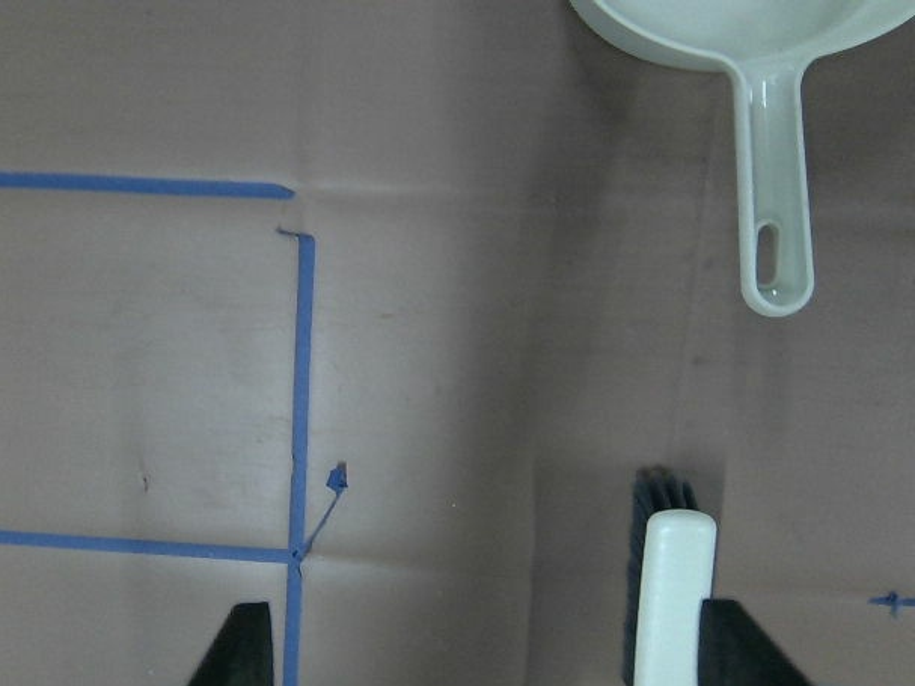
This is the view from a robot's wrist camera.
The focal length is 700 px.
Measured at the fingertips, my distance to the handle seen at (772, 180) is 27.8 centimeters.
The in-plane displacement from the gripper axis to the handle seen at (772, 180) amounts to 15.0 centimeters right and 12.6 centimeters up.
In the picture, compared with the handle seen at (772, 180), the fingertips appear lower.
